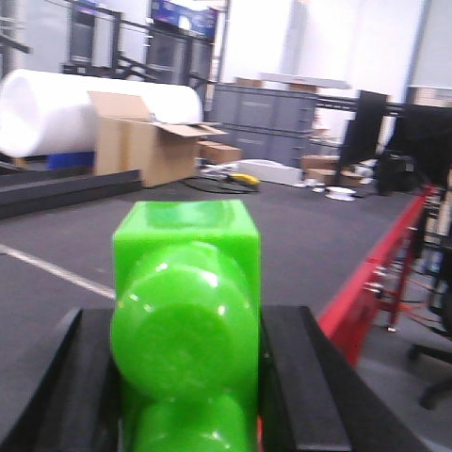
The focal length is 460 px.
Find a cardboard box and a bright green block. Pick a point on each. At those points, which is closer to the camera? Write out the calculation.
Cardboard box: pixel (161, 150), depth ≈ 180.2 cm
Bright green block: pixel (185, 331), depth ≈ 8.5 cm
Depths: 8.5 < 180.2
Closer: bright green block
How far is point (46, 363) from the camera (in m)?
0.092
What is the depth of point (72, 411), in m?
0.085
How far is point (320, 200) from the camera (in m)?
2.002
